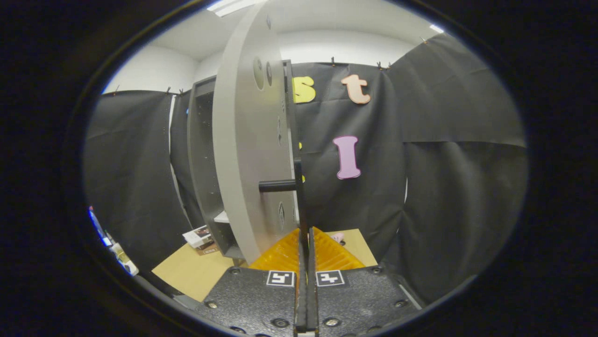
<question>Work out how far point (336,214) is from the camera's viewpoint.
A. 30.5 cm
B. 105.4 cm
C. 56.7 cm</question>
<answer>B.</answer>
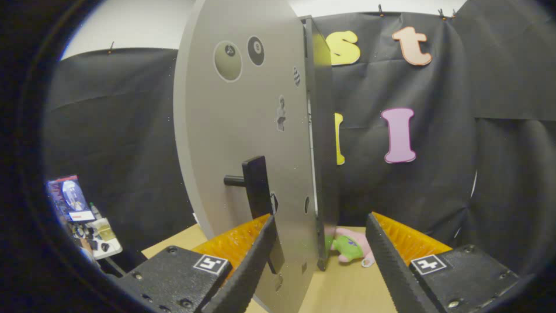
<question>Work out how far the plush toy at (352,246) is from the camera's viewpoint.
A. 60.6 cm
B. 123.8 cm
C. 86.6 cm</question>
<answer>A.</answer>
